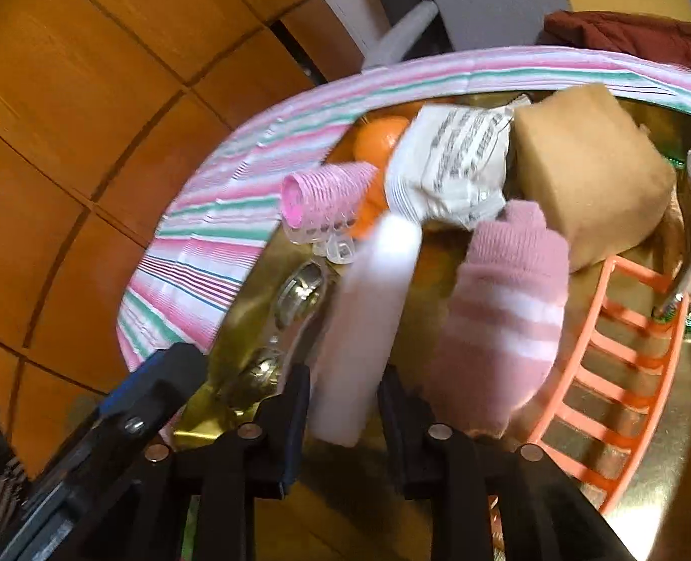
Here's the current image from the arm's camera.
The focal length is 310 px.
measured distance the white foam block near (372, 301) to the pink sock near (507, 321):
2.1 inches
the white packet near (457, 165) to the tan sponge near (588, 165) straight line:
2.4 inches
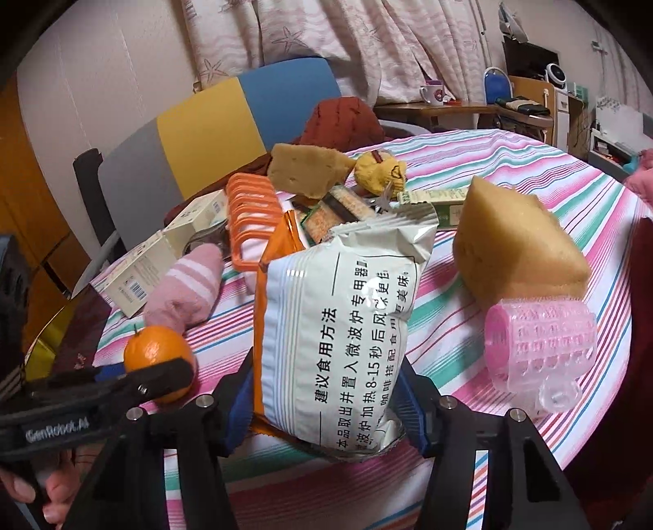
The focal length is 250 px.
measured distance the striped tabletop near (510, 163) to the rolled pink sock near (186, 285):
18.3 inches
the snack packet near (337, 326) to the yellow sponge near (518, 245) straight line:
3.7 inches
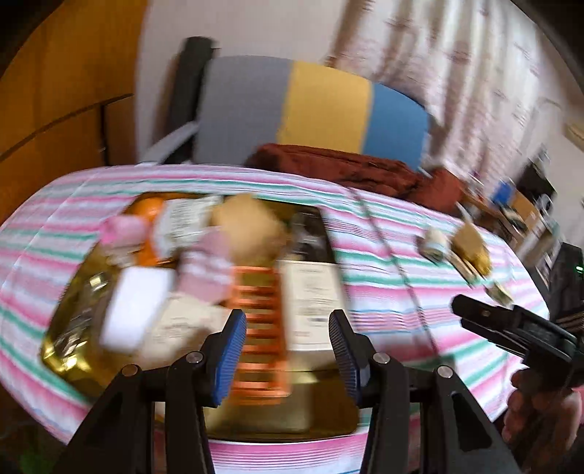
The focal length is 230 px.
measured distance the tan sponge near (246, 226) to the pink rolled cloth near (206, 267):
2.8 inches
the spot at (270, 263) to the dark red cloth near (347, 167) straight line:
30.3 inches
